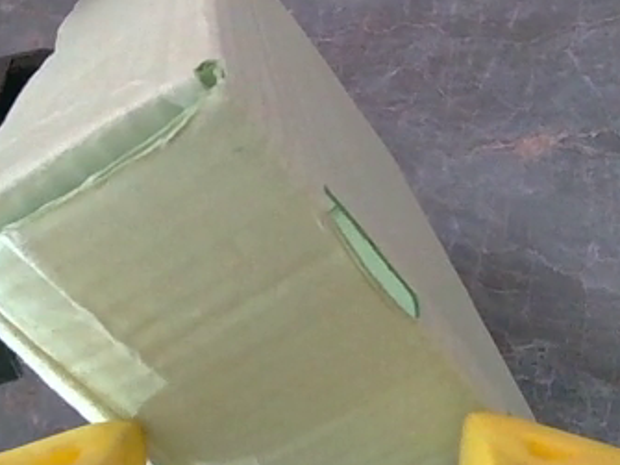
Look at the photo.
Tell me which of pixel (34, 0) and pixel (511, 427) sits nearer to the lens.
Pixel (511, 427).
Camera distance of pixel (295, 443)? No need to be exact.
4 in.
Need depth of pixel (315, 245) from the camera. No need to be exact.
3 in.
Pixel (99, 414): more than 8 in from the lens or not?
No.
